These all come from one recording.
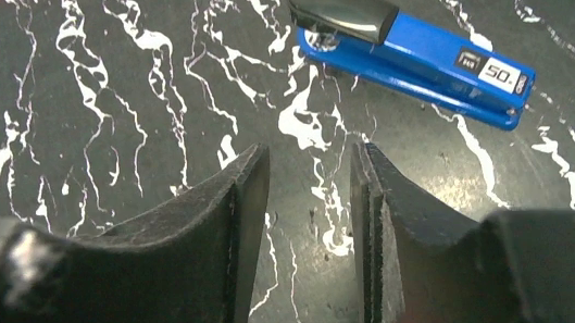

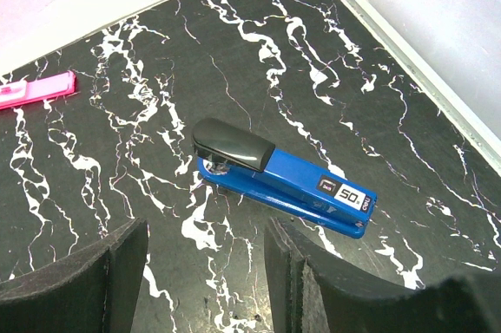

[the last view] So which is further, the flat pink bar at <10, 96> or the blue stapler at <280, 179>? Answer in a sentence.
Between the blue stapler at <280, 179> and the flat pink bar at <10, 96>, the one that lies farther from the camera is the flat pink bar.
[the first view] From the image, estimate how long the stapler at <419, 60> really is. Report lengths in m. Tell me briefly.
Lengthwise, the stapler at <419, 60> comes in at around 0.139 m.
